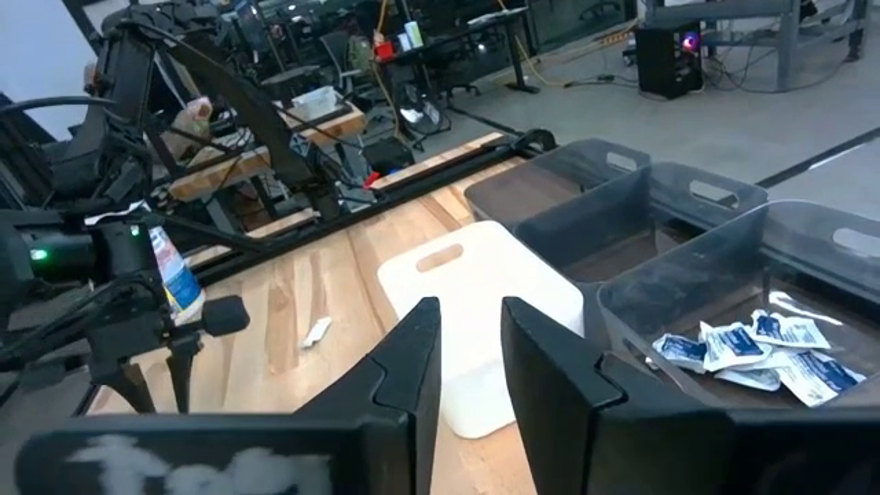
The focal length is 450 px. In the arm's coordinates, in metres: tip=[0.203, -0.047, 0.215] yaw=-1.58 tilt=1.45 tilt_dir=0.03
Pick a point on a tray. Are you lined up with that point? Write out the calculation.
Tray: pixel (480, 297)
Spot straight below the gripper: below the picture
Error right in the picture ≈ -0.032 m
Error up in the picture ≈ 0.295 m
Picture right, in the arm's axes = (cos(yaw), sin(yaw)) = (cos(-1.58), sin(-1.58)) = (-0.009, -1.000)
Picture up, in the arm's axes = (-sin(yaw), cos(yaw)) = (1.000, -0.009)
Move = error right · picture right + error up · picture up = -0.032 · (-0.009, -1.000) + 0.295 · (1.000, -0.009) = (0.295, 0.029) m
Target = tip + move = (0.203, -0.047) + (0.295, 0.029) = (0.498, -0.018) m
Distance to move = √(0.295² + 0.029²) = 0.296 m
Lined up (within 0.02 m)? 0.296 ≥ 0.02, so no
